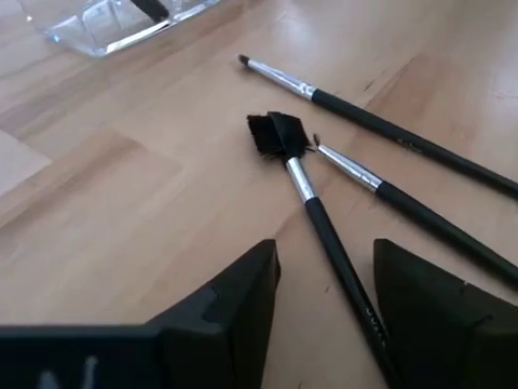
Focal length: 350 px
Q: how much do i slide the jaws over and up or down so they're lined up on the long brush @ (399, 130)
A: The move is 31 millimetres to the right and 33 millimetres up.
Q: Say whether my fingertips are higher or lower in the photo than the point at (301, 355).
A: The fingertips are higher in the photo.
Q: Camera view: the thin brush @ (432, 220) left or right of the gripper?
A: Should be right.
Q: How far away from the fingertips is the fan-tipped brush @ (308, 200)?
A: My estimate: 19 millimetres.
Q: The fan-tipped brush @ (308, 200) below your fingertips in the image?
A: No.
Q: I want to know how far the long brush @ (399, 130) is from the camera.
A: It's 137 millimetres away.
